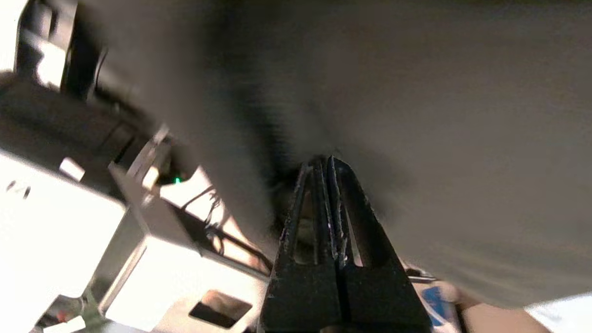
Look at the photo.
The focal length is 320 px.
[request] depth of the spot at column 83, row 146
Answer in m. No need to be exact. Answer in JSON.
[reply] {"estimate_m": 0.32}
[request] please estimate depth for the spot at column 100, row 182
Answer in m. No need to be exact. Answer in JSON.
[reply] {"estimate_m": 0.28}
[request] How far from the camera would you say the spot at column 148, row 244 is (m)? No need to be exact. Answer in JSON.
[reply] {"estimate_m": 0.28}
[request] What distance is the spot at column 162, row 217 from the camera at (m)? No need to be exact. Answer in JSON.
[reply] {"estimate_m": 0.30}
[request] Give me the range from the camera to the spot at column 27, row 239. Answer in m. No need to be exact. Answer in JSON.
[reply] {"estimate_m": 0.27}
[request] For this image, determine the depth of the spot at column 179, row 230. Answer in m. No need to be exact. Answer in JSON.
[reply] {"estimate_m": 0.31}
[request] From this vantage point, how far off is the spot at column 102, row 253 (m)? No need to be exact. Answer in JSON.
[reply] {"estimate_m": 0.30}
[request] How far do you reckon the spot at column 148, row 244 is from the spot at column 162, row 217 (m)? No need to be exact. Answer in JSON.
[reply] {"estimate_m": 0.03}
